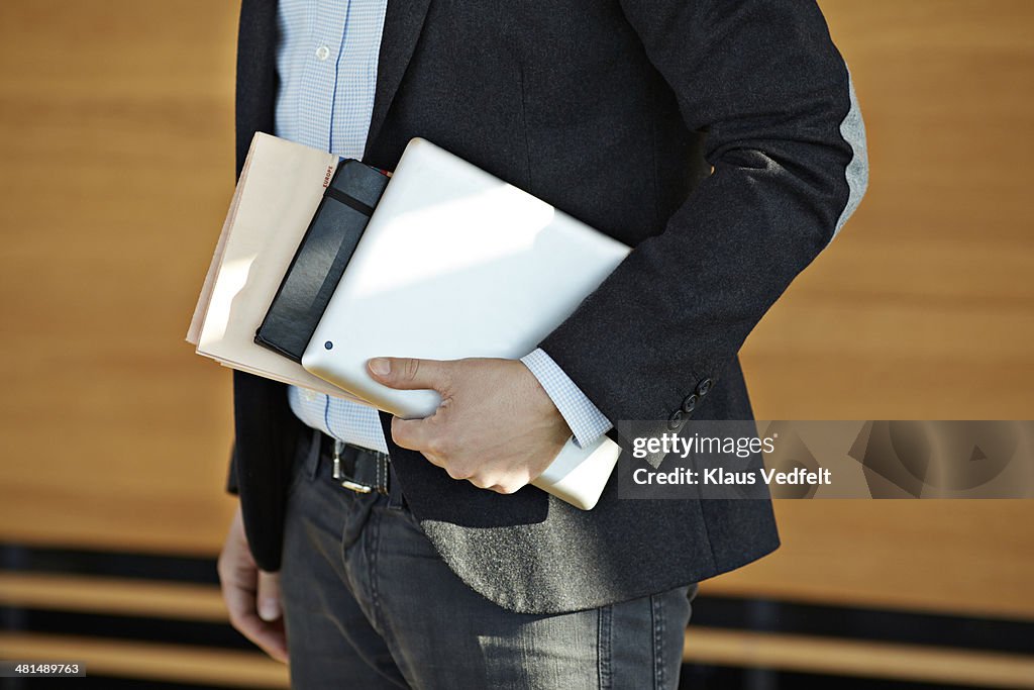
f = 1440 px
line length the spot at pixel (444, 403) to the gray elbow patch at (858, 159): 36.2 cm
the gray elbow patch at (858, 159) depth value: 108.2 cm
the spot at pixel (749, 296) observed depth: 106.1 cm
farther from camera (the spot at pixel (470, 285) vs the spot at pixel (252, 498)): the spot at pixel (252, 498)
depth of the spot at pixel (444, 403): 107.1 cm
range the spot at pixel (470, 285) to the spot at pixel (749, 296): 21.2 cm
